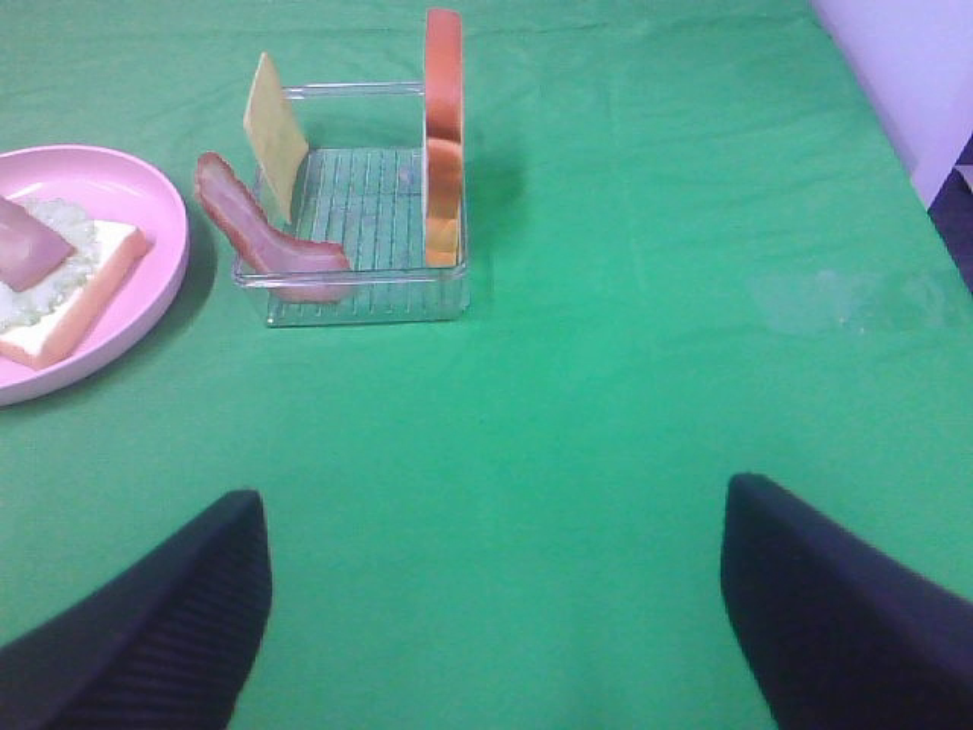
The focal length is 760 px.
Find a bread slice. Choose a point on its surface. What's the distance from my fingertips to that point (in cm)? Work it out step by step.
Where the fingertips would meet: at (487, 535), depth ≈ 12.0 cm
Bread slice: at (41, 342), depth ≈ 42.4 cm
Ahead = object depth − fingertip depth = 42.4 − 12.0 = 30.4 cm
Right of the fingertips ≈ -24.6 cm
Down from the fingertips ≈ -2.9 cm
Straight-line distance = √(ahead² + right² + down²) = √(30.4² + (-24.6)² + (-2.9)²) = 39.2 cm
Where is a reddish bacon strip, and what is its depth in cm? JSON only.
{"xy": [265, 247], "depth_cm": 44.4}
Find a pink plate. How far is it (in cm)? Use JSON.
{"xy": [116, 186], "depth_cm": 52.2}
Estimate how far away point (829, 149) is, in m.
0.561
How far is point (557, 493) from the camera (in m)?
0.385
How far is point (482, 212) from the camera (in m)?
0.521
